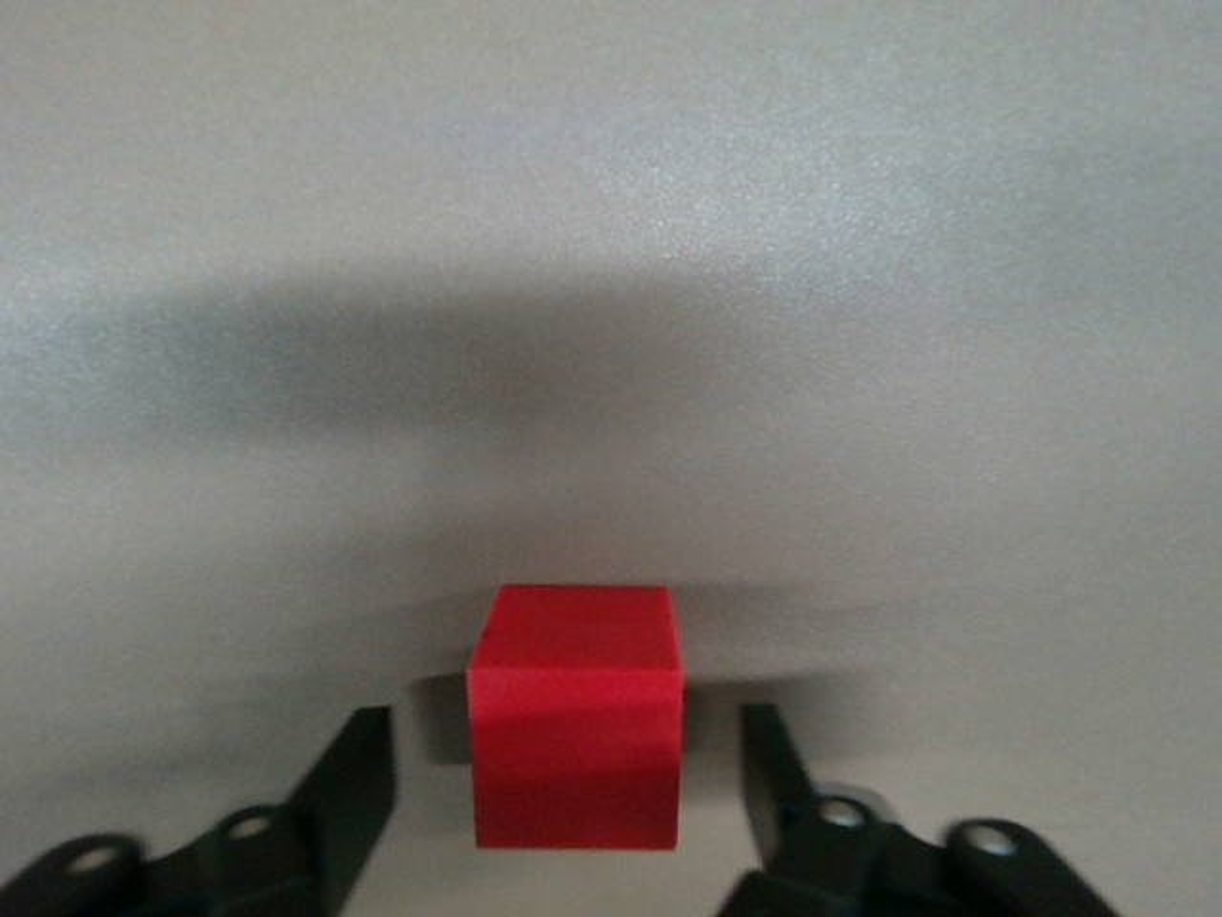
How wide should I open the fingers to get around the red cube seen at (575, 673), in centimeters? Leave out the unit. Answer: 3.6
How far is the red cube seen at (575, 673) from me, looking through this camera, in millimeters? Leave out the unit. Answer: 123
